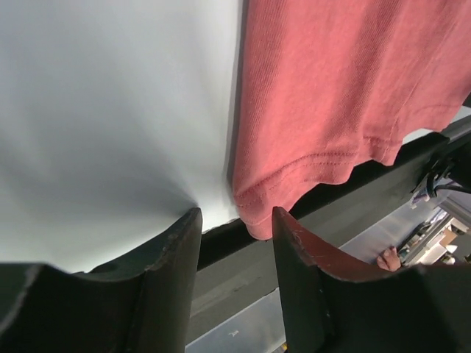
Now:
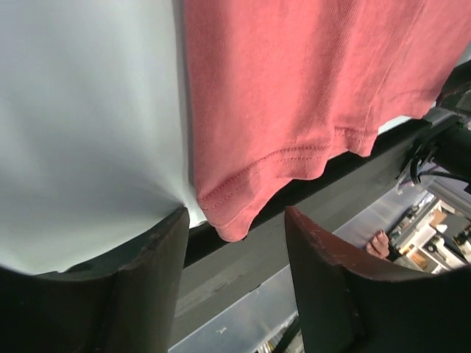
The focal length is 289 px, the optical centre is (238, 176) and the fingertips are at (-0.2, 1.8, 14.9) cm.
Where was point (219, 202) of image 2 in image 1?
[253, 200]
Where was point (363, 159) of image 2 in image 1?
[386, 168]
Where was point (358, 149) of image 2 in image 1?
[382, 158]
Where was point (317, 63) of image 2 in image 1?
[353, 74]
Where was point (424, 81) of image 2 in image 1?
[446, 97]
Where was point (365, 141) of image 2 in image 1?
[389, 150]
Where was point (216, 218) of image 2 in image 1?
[250, 216]
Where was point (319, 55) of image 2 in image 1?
[356, 67]
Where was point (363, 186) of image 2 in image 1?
[379, 198]
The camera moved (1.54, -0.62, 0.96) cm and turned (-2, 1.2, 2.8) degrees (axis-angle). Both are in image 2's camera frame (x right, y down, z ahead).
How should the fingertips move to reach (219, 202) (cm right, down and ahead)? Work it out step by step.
Match in image 1: (253, 200)
Lens distortion: small
With the camera's turn undone = (253, 200) rotated by (2, -1.2, -2.8) degrees = (248, 189)
Parallax in x = 248 - 219 = 29 px
Pixels from centre = 248 - 238 = 10 px
Depth = (focal length * move right - pixels from centre * move ahead) / parallax = (289 * 1.54 - 10 * 0.96) / 29 = (445.06 - 9.6) / 29 = 435.46 / 29 = 15.0 cm
Right of the camera = (x - centre x) * depth / focal length = (219 - 238) * 15.0 / 289 = -1.0 cm
Down from the camera = (y - centre y) * depth / focal length = (202 - 176) * 15.0 / 289 = 1.3 cm
Offset = (right, down, depth) - fingertips = (-1.0, 1.3, 15.0) - (-0.2, 1.8, 14.9) = (-0.8, -0.5, 0.1) cm
Between the fingers? yes
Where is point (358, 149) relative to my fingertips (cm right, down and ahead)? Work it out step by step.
Match in image 1: (382, 158)
Lens distortion: small
With the camera's turn undone = (382, 158) rotated by (2, -1.2, -2.8) degrees = (374, 141)
Parallax in x = 374 - 358 = 16 px
Pixels from centre = 374 - 238 = 136 px
Depth = (focal length * move right - pixels from centre * move ahead) / parallax = (289 * 1.54 - 136 * 0.96) / 16 = (445.06 - 130.56) / 16 = 314.5 / 16 = 19.7 cm
Right of the camera = (x - centre x) * depth / focal length = (358 - 238) * 19.7 / 289 = 8.2 cm
Down from the camera = (y - centre y) * depth / focal length = (149 - 176) * 19.7 / 289 = -1.8 cm
Offset = (right, down, depth) - fingertips = (8.2, -1.8, 19.7) - (-0.2, 1.8, 14.9) = (8.4, -3.6, 4.8) cm
Between the fingers? no
